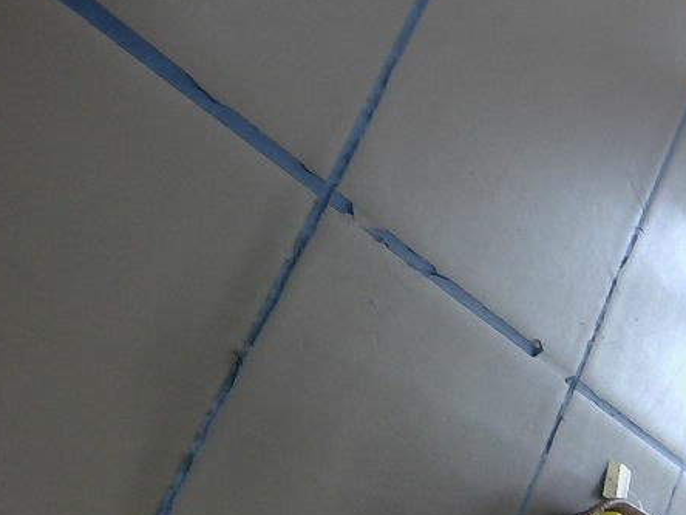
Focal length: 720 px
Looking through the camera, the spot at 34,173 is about 321 millimetres away.
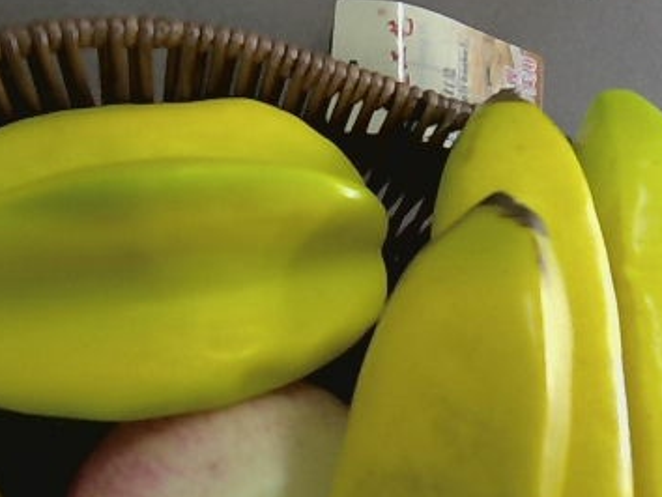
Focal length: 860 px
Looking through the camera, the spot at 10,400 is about 157 millimetres away.
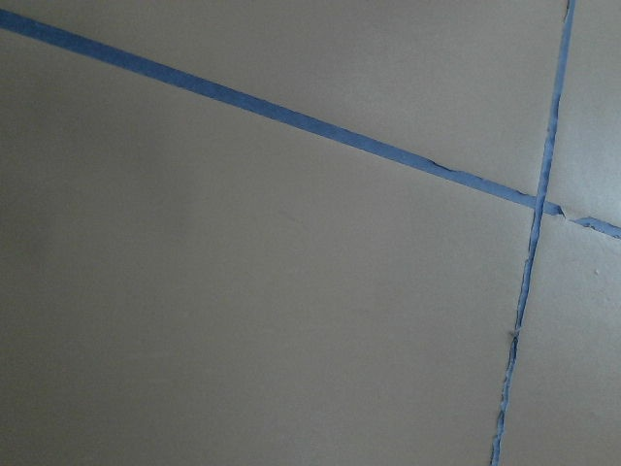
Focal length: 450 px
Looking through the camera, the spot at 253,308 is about 286 millimetres away.
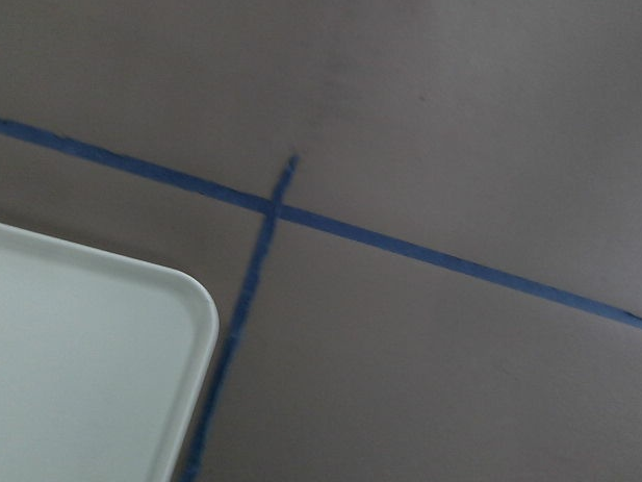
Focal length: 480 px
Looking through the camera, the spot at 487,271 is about 349 millimetres away.
